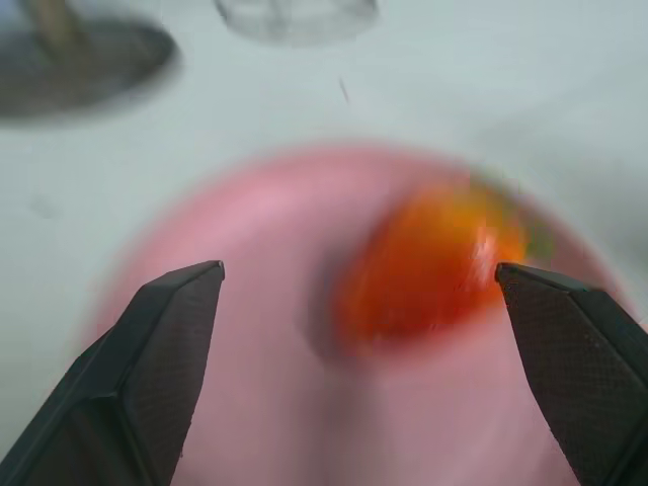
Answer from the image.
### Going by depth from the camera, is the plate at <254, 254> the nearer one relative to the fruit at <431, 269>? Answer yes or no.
no

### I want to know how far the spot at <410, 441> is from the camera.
The z-distance from the camera to the spot at <410, 441> is 0.138 metres.

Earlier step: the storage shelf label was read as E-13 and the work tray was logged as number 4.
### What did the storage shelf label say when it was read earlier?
E-13

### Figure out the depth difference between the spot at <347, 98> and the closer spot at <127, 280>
The spot at <347, 98> is more remote from the camera than the spot at <127, 280> by 0.135 metres.

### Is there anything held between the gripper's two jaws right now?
No, it looks empty

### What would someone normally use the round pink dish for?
Serving or holding food

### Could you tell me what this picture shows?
A blurry close-up shows two dark gripper jaws spread open over a round pink dish holding a shiny red-orange, fruit-like object with a bit of green, on a pale surface.

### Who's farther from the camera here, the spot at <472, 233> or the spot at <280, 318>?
Of the spot at <472, 233> and the spot at <280, 318>, the one with the larger depth is the spot at <280, 318>.

